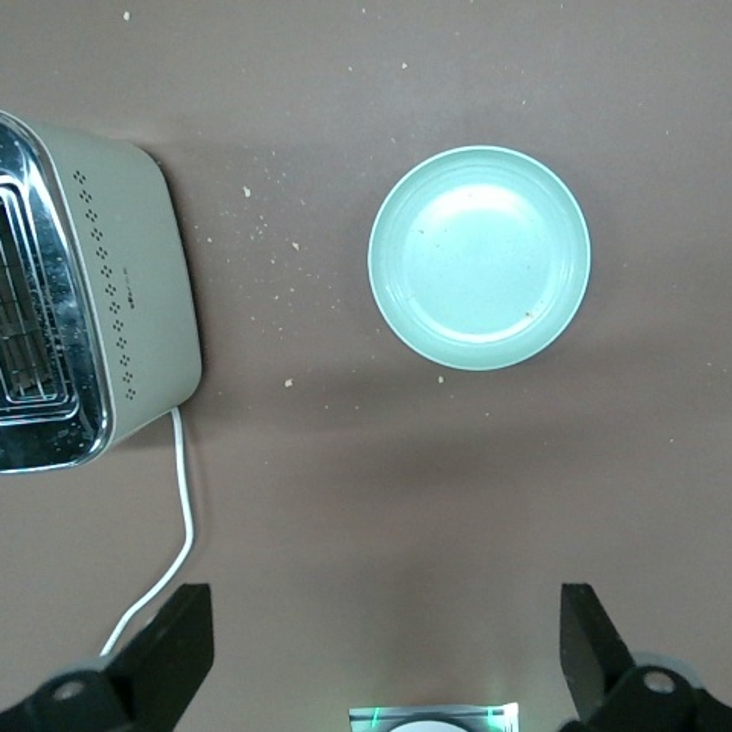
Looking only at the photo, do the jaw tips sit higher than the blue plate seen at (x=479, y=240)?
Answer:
No
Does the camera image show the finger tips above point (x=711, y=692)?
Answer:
Yes
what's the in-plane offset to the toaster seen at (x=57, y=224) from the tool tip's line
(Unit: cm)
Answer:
Left by 23.1 centimeters, up by 13.9 centimeters
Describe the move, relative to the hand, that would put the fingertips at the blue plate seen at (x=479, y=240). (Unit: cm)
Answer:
Right by 5.9 centimeters, up by 14.9 centimeters, forward by 39.1 centimeters
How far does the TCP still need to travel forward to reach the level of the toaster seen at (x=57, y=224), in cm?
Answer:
23.1 centimeters
